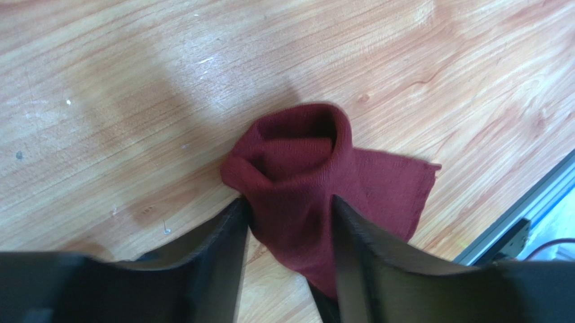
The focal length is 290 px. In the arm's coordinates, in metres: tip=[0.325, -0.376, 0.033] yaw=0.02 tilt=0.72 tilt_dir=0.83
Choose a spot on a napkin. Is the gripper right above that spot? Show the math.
Napkin: pixel (297, 175)
Going straight down, the gripper lands at: (290, 201)
Gap right in the picture ~ 0.000 m
Gap up in the picture ~ 0.017 m
Picture right, in the arm's axes = (cos(yaw), sin(yaw)) = (cos(0.02), sin(0.02)) = (1.000, 0.020)
Picture up, in the arm's axes = (-sin(yaw), cos(yaw)) = (-0.020, 1.000)
Move = gap right * picture right + gap up * picture up = 0.000 * (1.000, 0.020) + 0.017 * (-0.020, 1.000) = (0.000, 0.017) m
New position = tip + move = (0.325, -0.376) + (0.000, 0.017) = (0.325, -0.359) m
Distance to move = sqrt(0.000**2 + 0.017**2) = 0.017 m
Lined up (within 0.02 m)? 0.017 < 0.02, so yes
